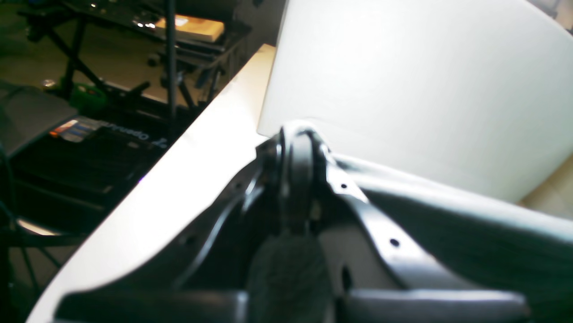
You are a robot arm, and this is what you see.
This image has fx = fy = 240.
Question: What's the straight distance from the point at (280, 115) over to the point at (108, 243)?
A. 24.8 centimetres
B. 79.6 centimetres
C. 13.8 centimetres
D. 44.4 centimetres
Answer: D

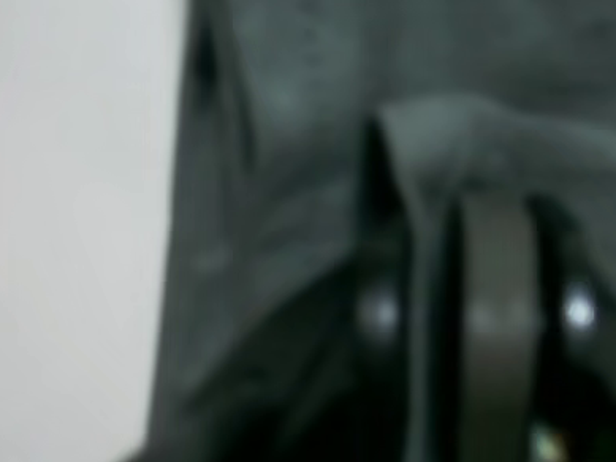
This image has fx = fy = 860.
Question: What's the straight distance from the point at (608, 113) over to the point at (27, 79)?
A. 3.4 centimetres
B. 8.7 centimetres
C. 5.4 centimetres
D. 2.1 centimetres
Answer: B

